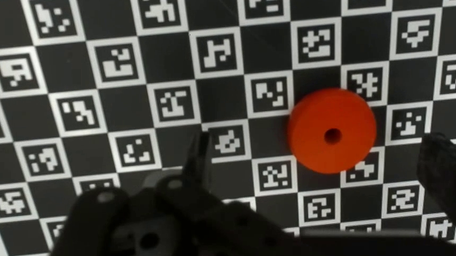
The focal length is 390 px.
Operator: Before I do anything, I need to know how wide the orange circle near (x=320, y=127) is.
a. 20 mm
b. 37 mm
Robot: b
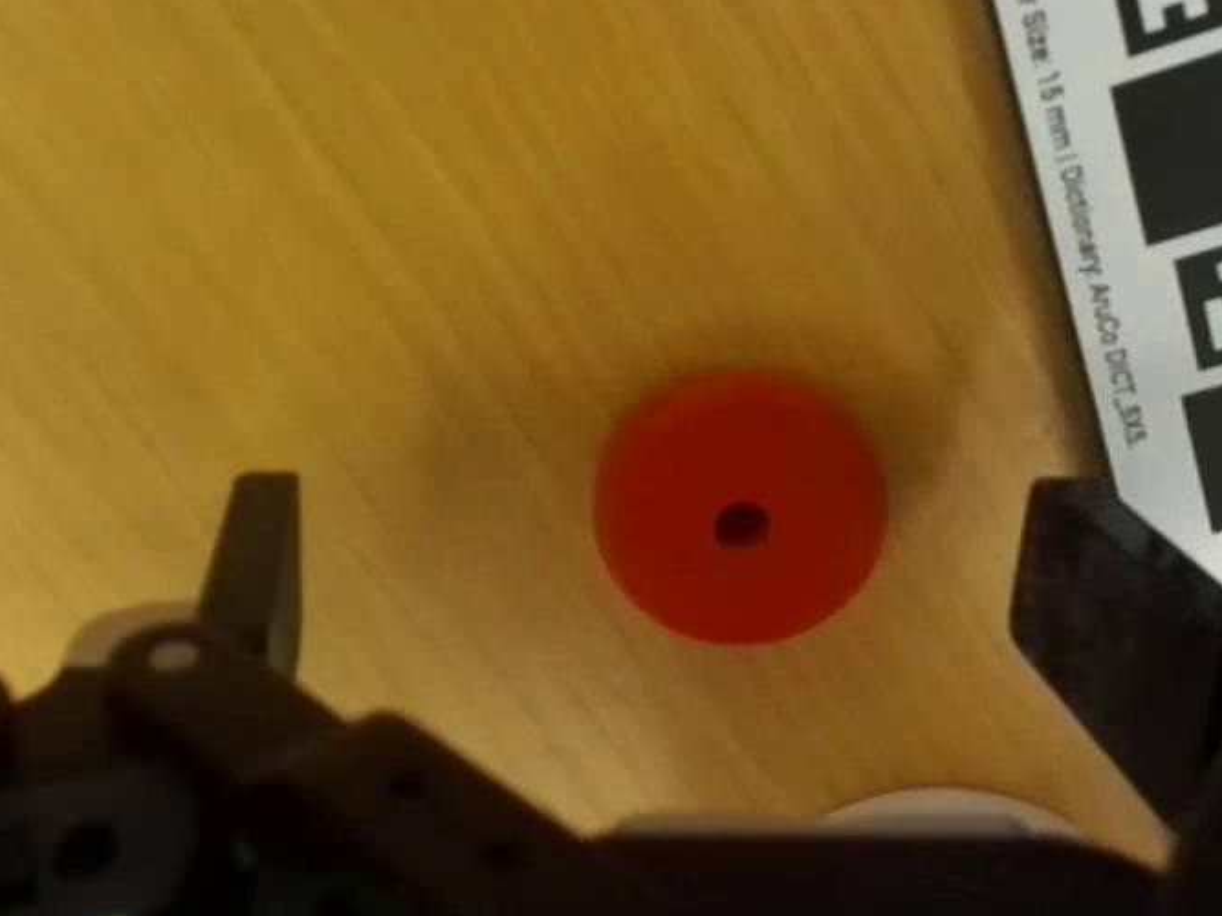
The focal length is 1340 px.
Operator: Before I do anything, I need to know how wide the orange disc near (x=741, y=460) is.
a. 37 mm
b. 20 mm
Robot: a
